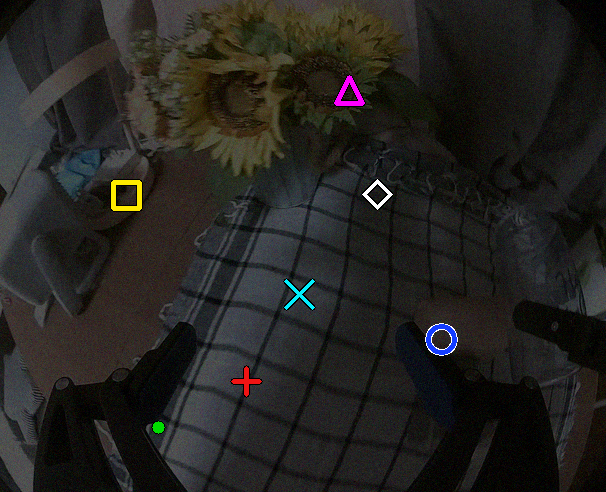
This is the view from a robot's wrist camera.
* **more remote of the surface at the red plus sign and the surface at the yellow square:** The surface at the yellow square
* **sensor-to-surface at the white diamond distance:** 35.8 centimetres
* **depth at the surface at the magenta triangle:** 13.7 centimetres
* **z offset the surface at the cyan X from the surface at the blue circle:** 7.7 centimetres
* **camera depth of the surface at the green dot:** 17.9 centimetres
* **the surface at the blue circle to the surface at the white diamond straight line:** 23.6 centimetres
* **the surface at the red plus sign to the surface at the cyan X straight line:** 11.3 centimetres
